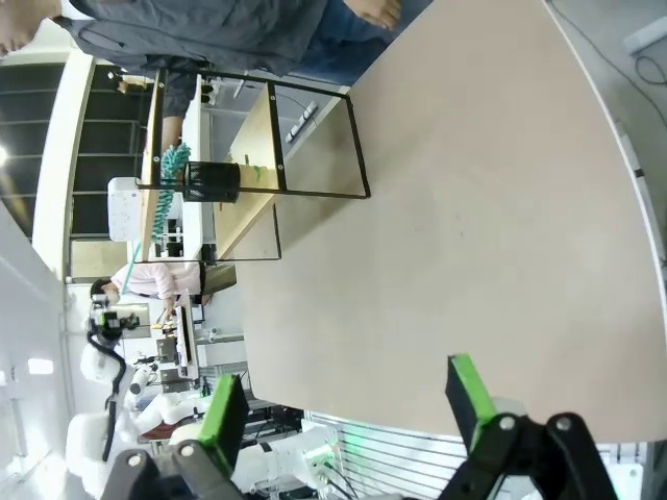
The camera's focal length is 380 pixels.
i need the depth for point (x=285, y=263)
approx. 91.9 centimetres

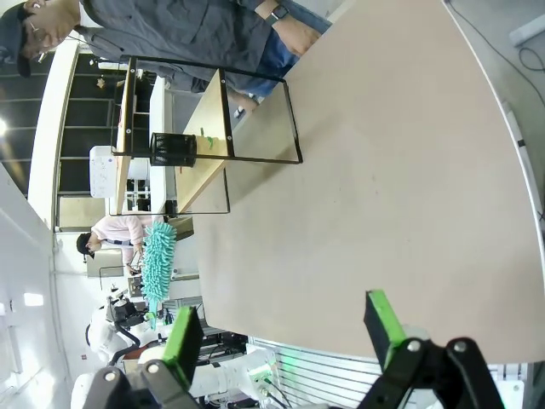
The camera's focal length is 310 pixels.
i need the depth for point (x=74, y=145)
approx. 562.6 centimetres

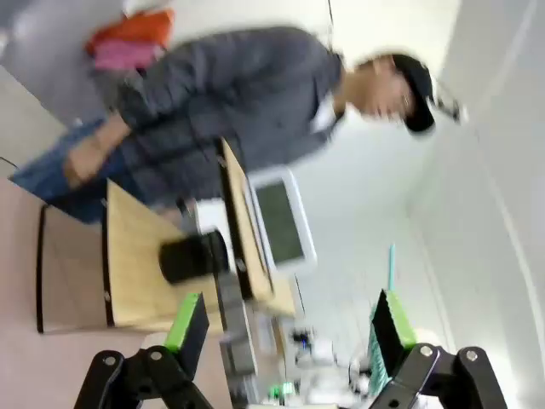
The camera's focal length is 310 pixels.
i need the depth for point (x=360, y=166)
approx. 287.0 centimetres

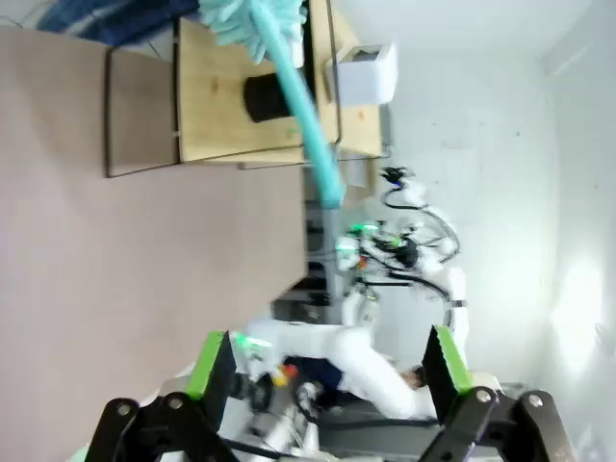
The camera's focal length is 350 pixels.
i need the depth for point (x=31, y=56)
approx. 31.0 centimetres

